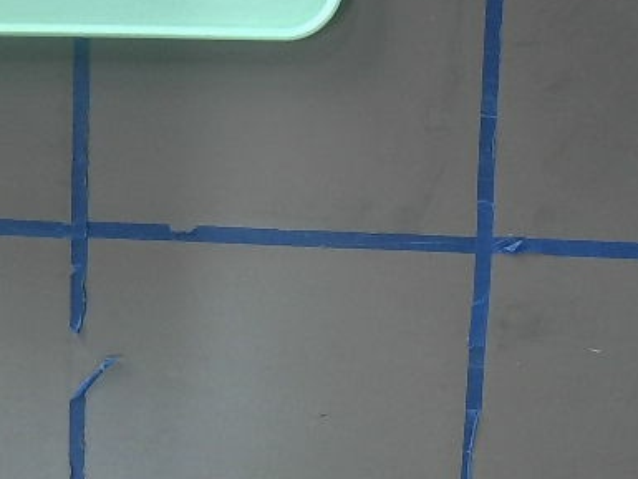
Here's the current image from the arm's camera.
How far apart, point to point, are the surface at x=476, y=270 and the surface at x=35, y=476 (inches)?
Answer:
12
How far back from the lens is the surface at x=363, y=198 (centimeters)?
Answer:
46
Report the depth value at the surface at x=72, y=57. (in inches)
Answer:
19
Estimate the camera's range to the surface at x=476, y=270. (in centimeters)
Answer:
46
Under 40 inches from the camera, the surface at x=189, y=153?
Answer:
yep
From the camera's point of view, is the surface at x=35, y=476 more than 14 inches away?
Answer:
yep
